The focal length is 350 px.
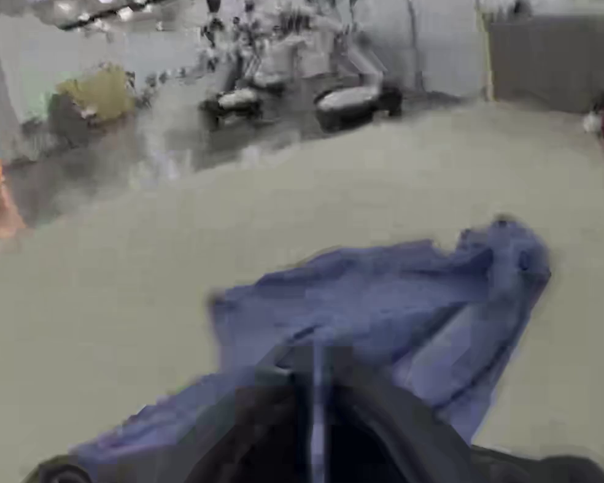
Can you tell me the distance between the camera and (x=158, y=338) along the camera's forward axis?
44.2cm

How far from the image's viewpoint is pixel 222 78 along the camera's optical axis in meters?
3.520

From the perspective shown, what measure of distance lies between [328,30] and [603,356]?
2664 mm

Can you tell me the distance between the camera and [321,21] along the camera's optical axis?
2.153 metres

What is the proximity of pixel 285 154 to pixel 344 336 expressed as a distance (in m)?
0.695

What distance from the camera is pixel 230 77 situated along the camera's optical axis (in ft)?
11.778

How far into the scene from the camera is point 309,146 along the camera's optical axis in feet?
3.198

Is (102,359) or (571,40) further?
(571,40)

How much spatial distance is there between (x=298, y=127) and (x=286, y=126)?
15.0cm

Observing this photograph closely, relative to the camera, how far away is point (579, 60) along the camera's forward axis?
749 mm

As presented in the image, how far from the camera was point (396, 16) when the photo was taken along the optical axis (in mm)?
3109

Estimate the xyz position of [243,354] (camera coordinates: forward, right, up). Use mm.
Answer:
(392, -68, -132)

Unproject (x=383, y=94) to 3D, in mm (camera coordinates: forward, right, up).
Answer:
(2446, 623, 1115)

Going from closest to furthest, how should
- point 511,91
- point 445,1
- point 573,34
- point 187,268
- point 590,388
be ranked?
point 590,388
point 187,268
point 573,34
point 511,91
point 445,1

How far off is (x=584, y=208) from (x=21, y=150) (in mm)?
7523

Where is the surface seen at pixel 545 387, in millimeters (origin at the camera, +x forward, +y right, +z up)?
(265, 228, -149)

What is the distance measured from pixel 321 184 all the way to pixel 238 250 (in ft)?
0.845

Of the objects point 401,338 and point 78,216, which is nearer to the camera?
point 401,338

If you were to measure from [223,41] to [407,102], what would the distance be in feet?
6.712

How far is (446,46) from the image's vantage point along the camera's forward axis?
104.16 inches

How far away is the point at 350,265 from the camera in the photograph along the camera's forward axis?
482 millimetres

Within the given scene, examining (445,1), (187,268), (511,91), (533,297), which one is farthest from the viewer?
(445,1)

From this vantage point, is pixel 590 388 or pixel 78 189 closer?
pixel 590 388
